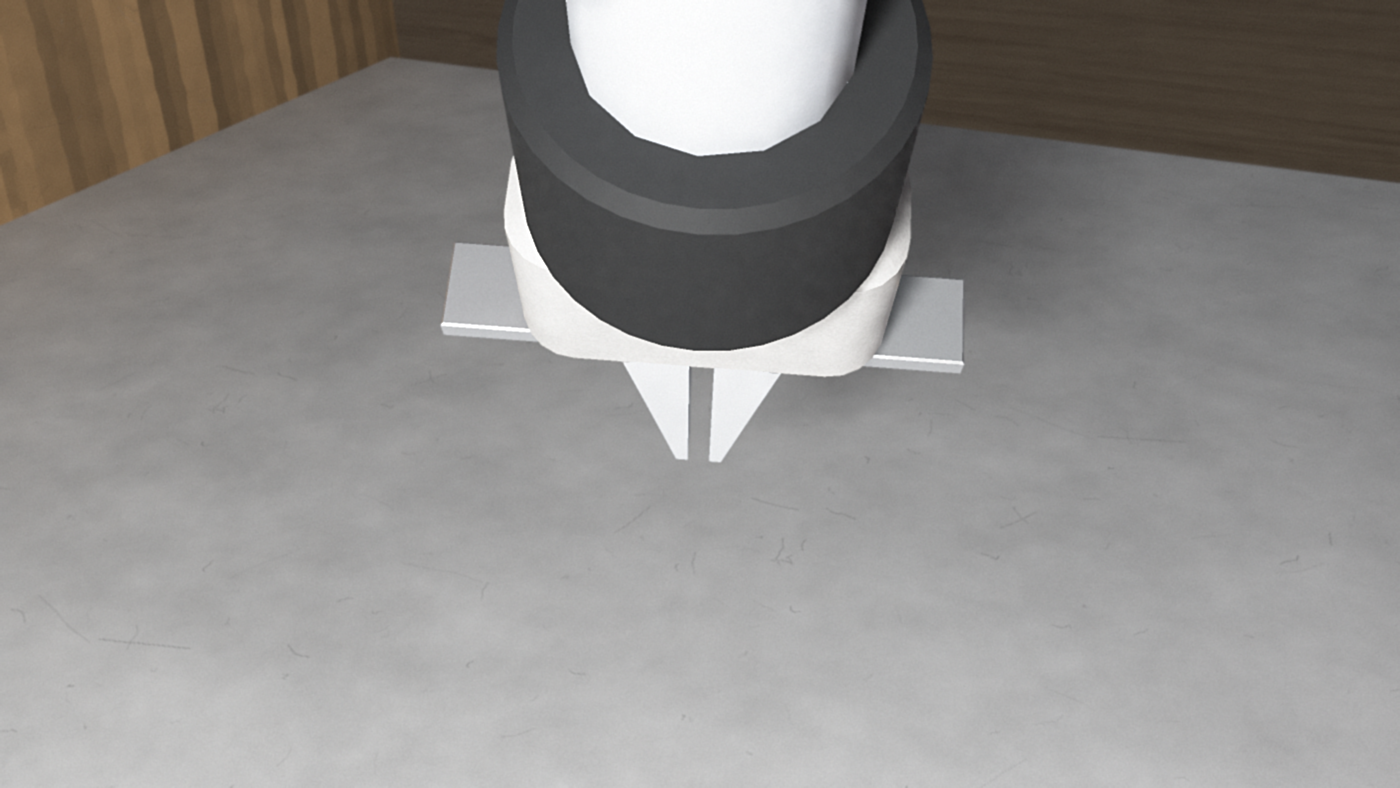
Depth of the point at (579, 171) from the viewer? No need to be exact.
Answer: About 10 inches.
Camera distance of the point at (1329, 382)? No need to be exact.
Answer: About 29 inches.
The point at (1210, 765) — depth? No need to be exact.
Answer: About 20 inches.
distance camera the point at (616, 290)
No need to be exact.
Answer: About 11 inches.
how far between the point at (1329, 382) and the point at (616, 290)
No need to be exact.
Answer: About 22 inches.
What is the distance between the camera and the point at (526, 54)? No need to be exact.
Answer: About 10 inches.
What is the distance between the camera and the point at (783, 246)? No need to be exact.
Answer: About 10 inches.
